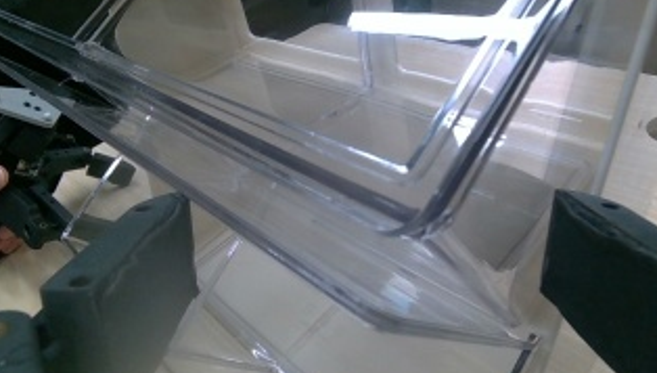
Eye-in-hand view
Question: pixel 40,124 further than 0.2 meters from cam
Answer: Yep.

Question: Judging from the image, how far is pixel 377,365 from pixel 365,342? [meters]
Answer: Around 0.017 meters, point to point.

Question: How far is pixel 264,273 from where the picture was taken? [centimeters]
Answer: Its depth is about 33.5 centimeters.

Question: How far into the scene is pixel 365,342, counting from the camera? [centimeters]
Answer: Looks like 27.5 centimeters.

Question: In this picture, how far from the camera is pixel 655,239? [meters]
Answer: About 0.075 meters from the camera.

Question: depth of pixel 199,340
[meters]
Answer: The camera is 0.300 meters from pixel 199,340.

